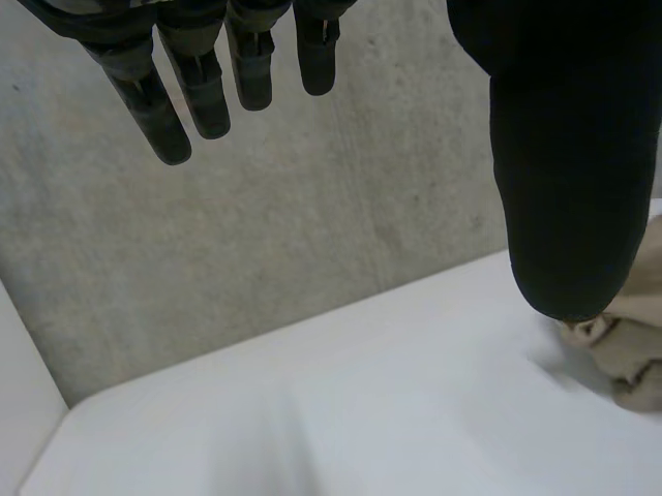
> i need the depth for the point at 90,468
That's 18.7 in.
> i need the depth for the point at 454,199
That's 29.6 in.
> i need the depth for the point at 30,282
That's 23.9 in.
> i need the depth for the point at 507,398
That's 16.2 in.
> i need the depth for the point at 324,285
That's 28.5 in.
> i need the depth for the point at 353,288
That's 29.1 in.
